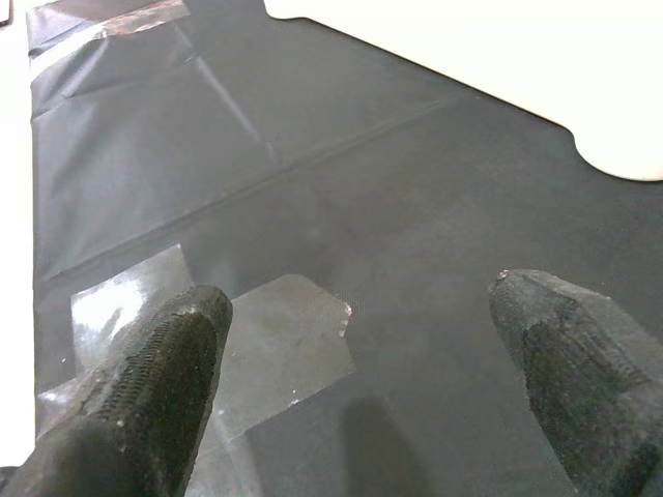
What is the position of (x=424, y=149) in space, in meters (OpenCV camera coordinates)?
(0.054, -0.060, 0.261)

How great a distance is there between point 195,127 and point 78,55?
235 mm

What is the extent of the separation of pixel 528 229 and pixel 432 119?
102 millimetres

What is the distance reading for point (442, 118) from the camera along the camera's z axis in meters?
0.272

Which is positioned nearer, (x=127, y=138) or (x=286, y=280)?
(x=286, y=280)

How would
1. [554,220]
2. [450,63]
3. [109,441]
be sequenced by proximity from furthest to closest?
[450,63]
[554,220]
[109,441]

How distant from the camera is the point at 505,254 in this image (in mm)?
210

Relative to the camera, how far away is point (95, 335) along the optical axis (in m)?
0.225

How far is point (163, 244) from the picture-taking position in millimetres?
259

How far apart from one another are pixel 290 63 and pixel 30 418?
29.9 centimetres

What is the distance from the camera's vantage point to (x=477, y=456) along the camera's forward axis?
16.0 cm

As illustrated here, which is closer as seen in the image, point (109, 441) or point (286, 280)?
point (109, 441)

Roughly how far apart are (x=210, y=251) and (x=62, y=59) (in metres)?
0.362

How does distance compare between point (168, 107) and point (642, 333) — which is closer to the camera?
point (642, 333)

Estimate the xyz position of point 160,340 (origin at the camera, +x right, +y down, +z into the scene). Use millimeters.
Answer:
(-31, 16, 72)

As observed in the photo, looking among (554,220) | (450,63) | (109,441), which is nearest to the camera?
(109,441)

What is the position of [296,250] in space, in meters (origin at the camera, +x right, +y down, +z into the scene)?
(-0.023, 0.002, 0.239)

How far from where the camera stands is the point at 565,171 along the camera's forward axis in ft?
0.746

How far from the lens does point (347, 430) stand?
0.578 ft

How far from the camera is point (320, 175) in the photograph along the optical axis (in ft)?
0.887

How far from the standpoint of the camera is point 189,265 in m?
0.245

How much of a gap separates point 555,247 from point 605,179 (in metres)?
0.051

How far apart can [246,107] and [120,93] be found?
137mm
